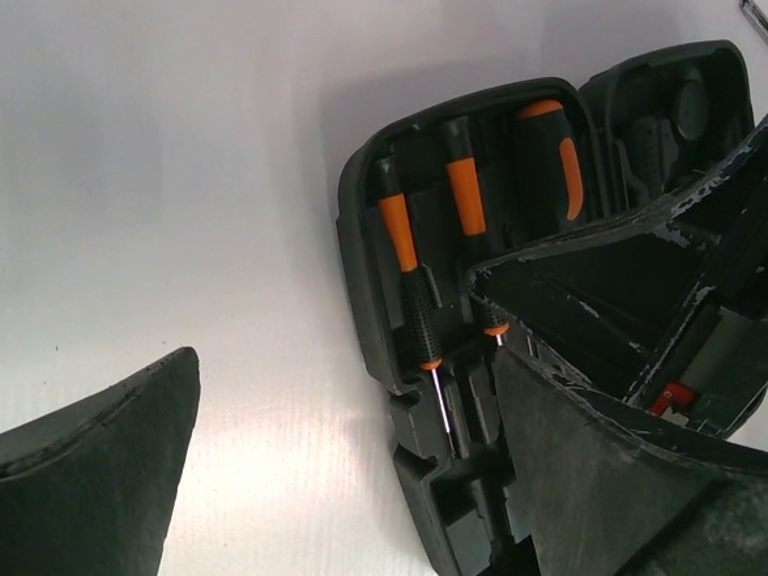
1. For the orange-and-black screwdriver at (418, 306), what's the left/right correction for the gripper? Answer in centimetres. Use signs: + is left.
-3.0
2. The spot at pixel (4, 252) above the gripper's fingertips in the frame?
yes
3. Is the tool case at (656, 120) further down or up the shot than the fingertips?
up
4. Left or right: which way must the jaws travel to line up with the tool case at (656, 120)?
right
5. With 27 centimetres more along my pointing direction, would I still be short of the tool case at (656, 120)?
no
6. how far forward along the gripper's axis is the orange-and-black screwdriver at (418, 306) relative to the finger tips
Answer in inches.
2.2
